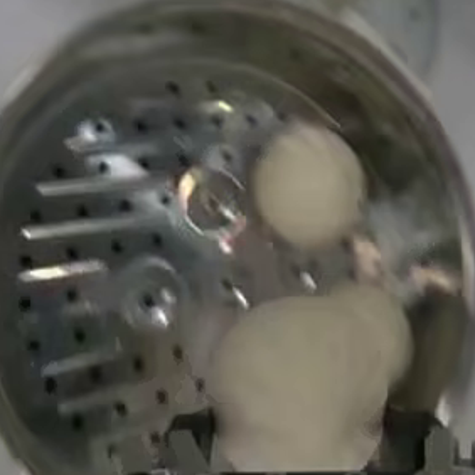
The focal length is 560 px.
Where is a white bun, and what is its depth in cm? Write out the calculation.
Location: (307, 179)
Edge pixels: (264, 147), (355, 225)
Size in pixels = sqrt((355 - 264)^2 + (225 - 147)^2) = 120 px
Physical size ≈ 7.7 cm
Distance = focal length * physical size / size in pixels = 560 * 7.7 / 120 = 35.9 cm
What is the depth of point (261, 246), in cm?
36.4
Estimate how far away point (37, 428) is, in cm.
29.6
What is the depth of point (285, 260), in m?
0.370
